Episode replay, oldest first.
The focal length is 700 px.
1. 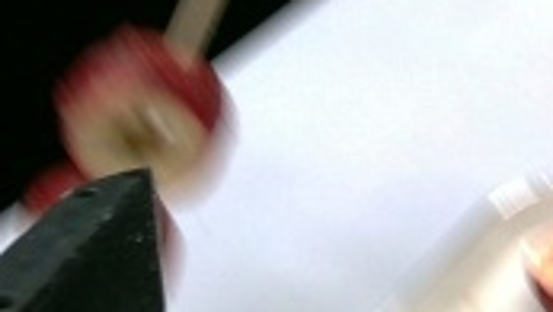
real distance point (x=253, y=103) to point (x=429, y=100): 14.8 centimeters
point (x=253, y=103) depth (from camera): 47.1 centimeters
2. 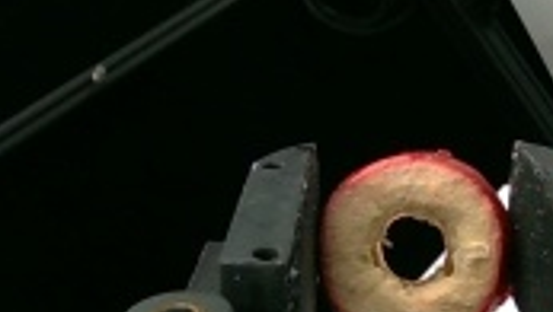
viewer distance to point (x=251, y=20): 149.6 centimeters
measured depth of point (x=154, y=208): 136.9 centimeters
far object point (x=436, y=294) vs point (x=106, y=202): point (x=106, y=202)
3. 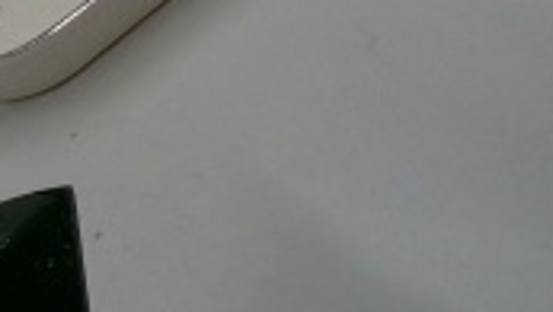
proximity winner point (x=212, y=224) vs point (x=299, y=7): point (x=212, y=224)
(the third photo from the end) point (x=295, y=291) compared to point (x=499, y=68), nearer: point (x=295, y=291)
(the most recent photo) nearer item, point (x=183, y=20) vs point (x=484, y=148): point (x=484, y=148)
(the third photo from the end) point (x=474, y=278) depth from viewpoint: 23.1 centimeters
